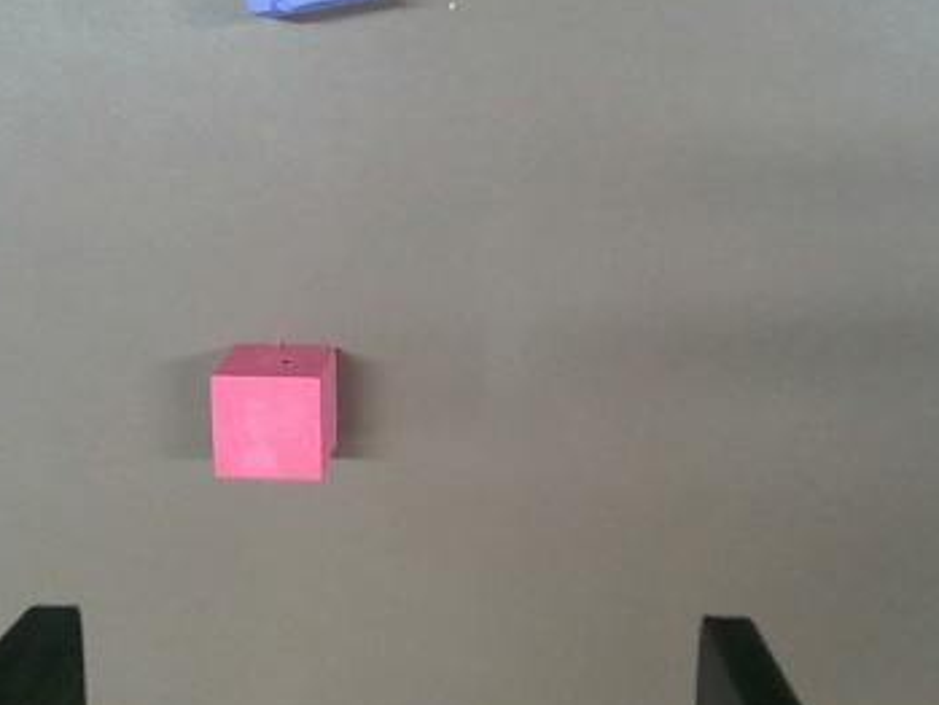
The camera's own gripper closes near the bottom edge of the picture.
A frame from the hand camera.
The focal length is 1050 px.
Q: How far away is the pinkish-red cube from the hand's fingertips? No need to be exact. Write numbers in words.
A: Forty-one centimetres.
